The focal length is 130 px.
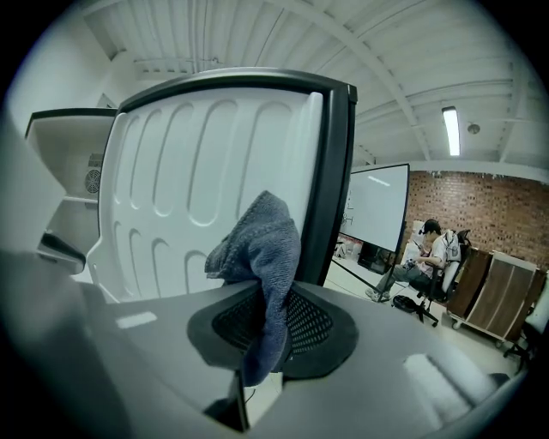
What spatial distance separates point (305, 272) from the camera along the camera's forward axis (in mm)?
118

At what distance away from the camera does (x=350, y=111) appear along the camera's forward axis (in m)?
0.104

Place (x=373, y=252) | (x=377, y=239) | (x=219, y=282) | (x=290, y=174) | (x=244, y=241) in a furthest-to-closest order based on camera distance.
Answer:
(x=373, y=252) → (x=377, y=239) → (x=219, y=282) → (x=290, y=174) → (x=244, y=241)

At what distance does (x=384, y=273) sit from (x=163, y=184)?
12.059 ft

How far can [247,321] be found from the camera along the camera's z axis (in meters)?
0.075

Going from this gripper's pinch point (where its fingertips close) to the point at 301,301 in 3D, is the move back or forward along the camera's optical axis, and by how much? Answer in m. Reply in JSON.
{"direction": "back", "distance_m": 0.030}

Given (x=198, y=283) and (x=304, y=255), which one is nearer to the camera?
(x=304, y=255)

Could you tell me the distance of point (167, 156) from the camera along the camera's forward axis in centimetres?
12.5

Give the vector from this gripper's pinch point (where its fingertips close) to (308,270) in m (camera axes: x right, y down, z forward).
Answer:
(0.037, -0.002, 0.011)

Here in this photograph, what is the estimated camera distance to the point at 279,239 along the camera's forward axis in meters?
0.095

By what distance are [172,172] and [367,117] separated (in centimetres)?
291.6

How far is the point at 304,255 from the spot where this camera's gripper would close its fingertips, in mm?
38

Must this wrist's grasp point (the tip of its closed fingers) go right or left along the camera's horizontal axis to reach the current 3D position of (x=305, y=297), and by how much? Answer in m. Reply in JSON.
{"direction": "right", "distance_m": 0.025}

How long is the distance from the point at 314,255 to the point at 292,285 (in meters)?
0.038

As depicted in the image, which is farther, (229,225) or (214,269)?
(229,225)

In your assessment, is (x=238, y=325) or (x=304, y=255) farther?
(x=304, y=255)

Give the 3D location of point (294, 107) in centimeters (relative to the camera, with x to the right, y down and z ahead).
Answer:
(1.9, -11.9, 11.6)

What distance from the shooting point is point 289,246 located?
9.4 cm

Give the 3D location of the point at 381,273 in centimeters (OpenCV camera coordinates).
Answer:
(239.4, 131.9, 238.1)

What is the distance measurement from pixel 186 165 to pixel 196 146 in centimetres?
2.5

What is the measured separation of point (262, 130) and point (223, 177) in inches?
2.51

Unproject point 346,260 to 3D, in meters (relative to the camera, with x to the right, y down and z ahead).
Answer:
(1.839, 1.149, 3.107)

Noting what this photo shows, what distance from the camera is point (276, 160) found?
0.406 ft

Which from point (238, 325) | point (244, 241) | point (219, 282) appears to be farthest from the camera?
point (219, 282)

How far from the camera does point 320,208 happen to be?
112 mm

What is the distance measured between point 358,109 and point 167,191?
2763 mm

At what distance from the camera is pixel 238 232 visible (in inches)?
4.00
